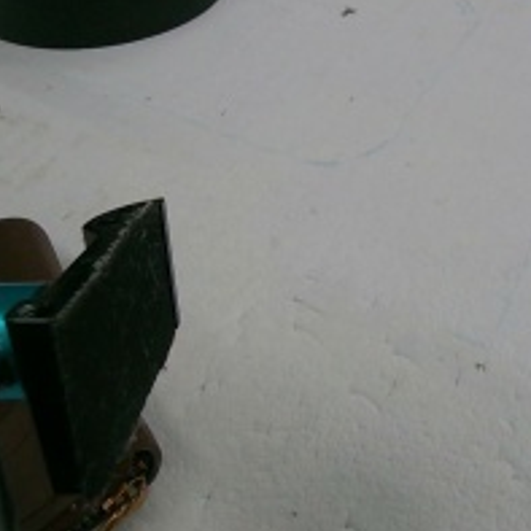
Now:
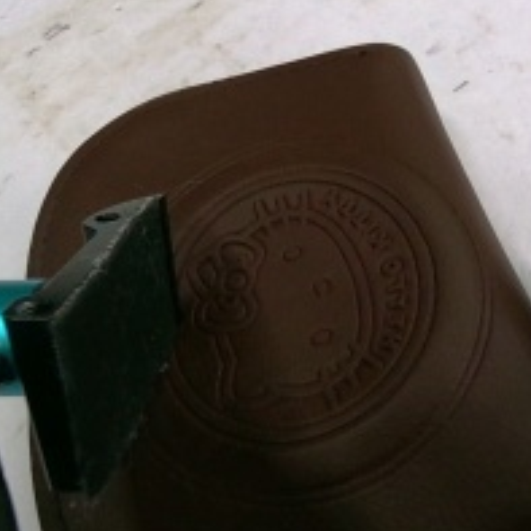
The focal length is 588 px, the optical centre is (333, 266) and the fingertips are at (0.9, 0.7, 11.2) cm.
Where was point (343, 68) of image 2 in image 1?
out of view
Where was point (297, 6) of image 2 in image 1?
out of view
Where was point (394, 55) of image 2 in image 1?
[21, 224]
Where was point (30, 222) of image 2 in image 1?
out of view
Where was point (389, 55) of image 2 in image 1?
[17, 225]
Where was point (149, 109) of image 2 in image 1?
out of view
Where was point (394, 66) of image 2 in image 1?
[22, 232]
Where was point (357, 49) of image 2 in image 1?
out of view
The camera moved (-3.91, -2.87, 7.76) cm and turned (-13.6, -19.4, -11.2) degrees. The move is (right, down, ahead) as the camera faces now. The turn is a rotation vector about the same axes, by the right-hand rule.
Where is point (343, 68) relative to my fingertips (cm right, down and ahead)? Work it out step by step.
In image 1: out of view, so can't triangulate
Depth ≈ 11.9 cm
Right of the camera = (x - centre x) × depth / focal length = (343 - 333) × 11.9 / 588 = 0.2 cm
Down from the camera = (y - centre y) × depth / focal length = (68 - 266) × 11.9 / 588 = -4.0 cm
From the fingertips = (right, down, depth) - fingertips = (0.2, -4.0, 11.9) - (0.9, 0.7, 11.2) = (-0.7, -4.7, 0.7) cm
Between the fingers? no
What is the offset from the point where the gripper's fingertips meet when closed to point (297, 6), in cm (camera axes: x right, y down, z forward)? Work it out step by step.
In image 1: out of view, so can't triangulate
Depth ≈ 17.0 cm
Right of the camera = (x - centre x) × depth / focal length = (297 - 333) × 17.0 / 588 = -1.0 cm
Down from the camera = (y - centre y) × depth / focal length = (6 - 266) × 17.0 / 588 = -7.5 cm
From the fingertips = (right, down, depth) - fingertips = (-1.0, -7.5, 17.0) - (0.9, 0.7, 11.2) = (-1.9, -8.2, 5.8) cm
Between the fingers? no
